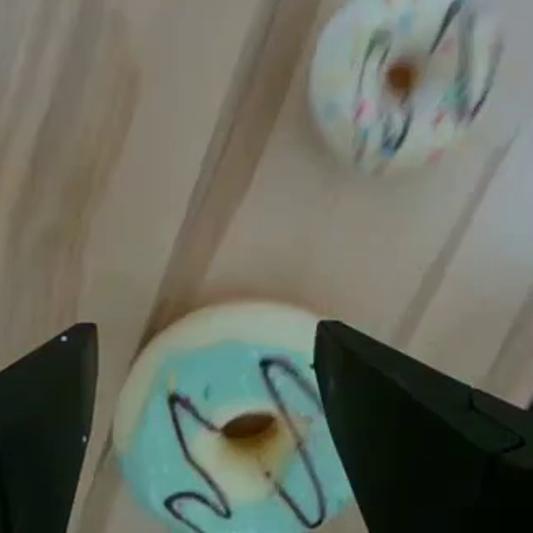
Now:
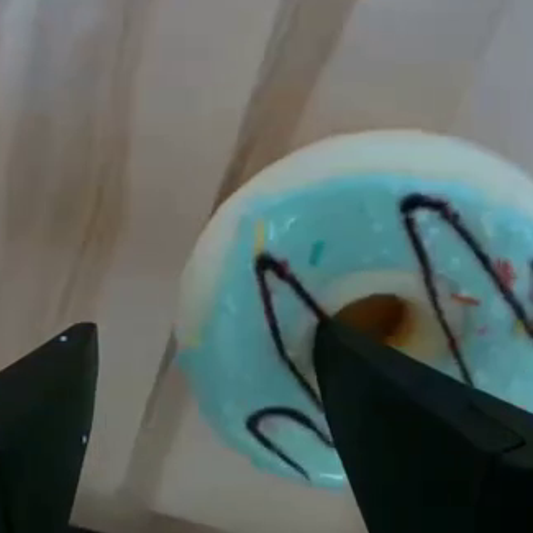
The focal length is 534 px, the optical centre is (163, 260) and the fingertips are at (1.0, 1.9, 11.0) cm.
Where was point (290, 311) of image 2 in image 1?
[192, 429]
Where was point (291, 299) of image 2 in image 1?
[192, 421]
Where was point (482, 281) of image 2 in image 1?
[313, 407]
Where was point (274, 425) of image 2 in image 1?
[184, 504]
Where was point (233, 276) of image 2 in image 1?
[153, 405]
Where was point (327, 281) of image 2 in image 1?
[215, 408]
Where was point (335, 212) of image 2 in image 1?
[218, 365]
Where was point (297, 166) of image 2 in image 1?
[193, 326]
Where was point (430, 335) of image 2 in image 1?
[285, 438]
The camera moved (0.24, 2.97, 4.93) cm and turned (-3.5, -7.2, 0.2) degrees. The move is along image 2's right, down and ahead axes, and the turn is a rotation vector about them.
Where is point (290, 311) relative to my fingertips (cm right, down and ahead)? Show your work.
In image 1: (192, 429)
Lens distortion: small
With the camera's turn undone = (192, 429) rotated by (3.5, 7.2, -0.2) degrees = (260, 396)
Shift in y = 396 - 311 = 85 px
Pixels from centre = 396 - 260 = 136 px
Depth = (focal length * move down - pixels from centre * move ahead) / shift = (534 * 2.97 - 136 * 4.93) / 85 = (1585.98 - 670.48) / 85 = 915.5 / 85 = 10.8 cm
Right of the camera = (x - centre x) * depth / focal length = (290 - 163) * 10.8 / 534 = 2.6 cm
Down from the camera = (y - centre y) * depth / focal length = (311 - 260) * 10.8 / 534 = 1.0 cm
Offset = (right, down, depth) - fingertips = (2.6, 1.0, 10.8) - (1.0, 1.9, 11.0) = (1.6, -0.9, -0.2) cm
Would closing now pinch that exact spot? yes
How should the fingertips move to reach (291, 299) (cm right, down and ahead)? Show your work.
In image 1: (192, 421)
Lens distortion: small
With the camera's turn undone = (192, 421) rotated by (3.5, 7.2, -0.2) degrees = (260, 388)
Shift in y = 388 - 299 = 89 px
Pixels from centre = 388 - 260 = 128 px
Depth = (focal length * move down - pixels from centre * move ahead) / shift = (534 * 2.97 - 128 * 4.93) / 89 = (1585.98 - 631.04) / 89 = 954.94 / 89 = 10.7 cm
Right of the camera = (x - centre x) * depth / focal length = (291 - 163) * 10.7 / 534 = 2.6 cm
Down from the camera = (y - centre y) * depth / focal length = (299 - 260) * 10.7 / 534 = 0.8 cm
Offset = (right, down, depth) - fingertips = (2.6, 0.8, 10.7) - (1.0, 1.9, 11.0) = (1.6, -1.1, -0.3) cm
Would closing now pinch that exact spot? maybe
